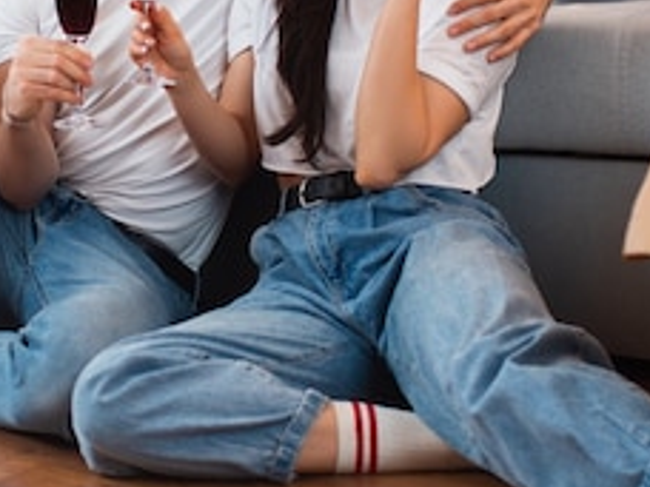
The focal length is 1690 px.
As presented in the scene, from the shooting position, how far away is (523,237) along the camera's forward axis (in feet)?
7.08

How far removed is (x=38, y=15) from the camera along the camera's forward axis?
2.06m

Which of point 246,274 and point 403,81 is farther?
point 246,274

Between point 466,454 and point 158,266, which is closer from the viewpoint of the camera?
point 466,454

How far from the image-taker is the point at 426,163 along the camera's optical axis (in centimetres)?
187

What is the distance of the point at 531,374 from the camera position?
1.58 metres

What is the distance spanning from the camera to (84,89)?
198 centimetres

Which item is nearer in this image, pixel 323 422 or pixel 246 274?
pixel 323 422

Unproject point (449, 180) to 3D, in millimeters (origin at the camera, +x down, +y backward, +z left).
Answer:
(-69, -1873, -136)

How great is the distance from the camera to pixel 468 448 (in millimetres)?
1682

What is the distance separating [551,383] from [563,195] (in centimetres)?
59

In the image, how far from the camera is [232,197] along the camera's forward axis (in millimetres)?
2167

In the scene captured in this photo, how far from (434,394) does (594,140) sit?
0.50 meters

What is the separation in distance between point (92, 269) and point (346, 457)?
1.33 feet

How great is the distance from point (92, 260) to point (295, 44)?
0.36 metres

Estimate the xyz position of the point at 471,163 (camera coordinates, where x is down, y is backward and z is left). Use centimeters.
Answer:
(-9, -189, -16)

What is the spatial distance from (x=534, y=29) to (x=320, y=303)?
38 centimetres

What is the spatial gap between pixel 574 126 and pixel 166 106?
0.49 meters

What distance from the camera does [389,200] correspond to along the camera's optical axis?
1.84 meters

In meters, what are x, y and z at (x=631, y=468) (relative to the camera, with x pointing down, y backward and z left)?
(0.19, -1.49, -0.26)

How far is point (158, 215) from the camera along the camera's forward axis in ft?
6.78
